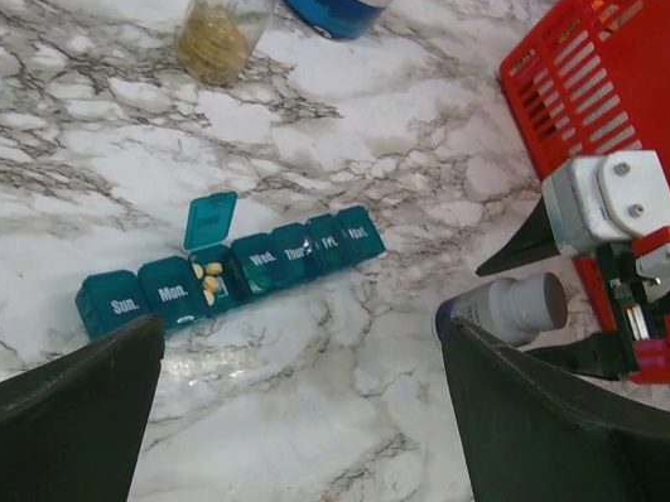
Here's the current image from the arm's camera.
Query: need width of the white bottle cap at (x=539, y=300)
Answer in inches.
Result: ~1.5 inches
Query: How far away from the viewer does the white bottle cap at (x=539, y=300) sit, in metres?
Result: ~0.316 metres
